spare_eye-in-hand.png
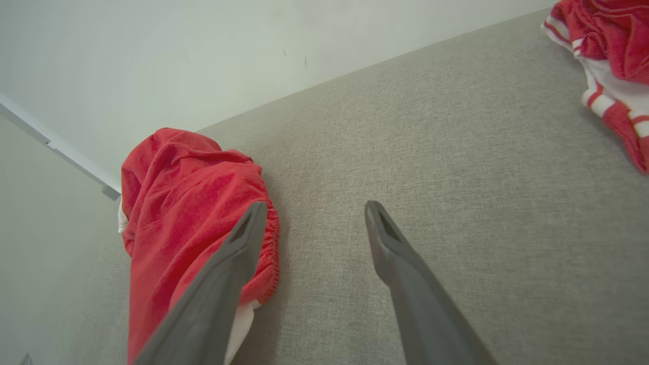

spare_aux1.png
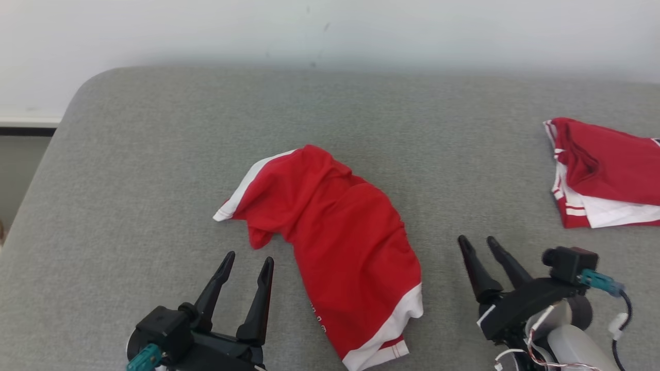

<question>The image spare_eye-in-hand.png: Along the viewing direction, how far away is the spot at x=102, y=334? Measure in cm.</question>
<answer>25.2 cm</answer>
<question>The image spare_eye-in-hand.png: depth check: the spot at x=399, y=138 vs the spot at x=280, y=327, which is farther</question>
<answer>the spot at x=399, y=138</answer>
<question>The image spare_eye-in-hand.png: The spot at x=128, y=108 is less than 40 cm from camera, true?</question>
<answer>no</answer>
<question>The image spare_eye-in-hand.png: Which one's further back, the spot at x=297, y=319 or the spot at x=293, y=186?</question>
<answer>the spot at x=293, y=186</answer>
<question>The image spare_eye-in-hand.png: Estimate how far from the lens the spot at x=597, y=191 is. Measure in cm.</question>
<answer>12.0 cm</answer>
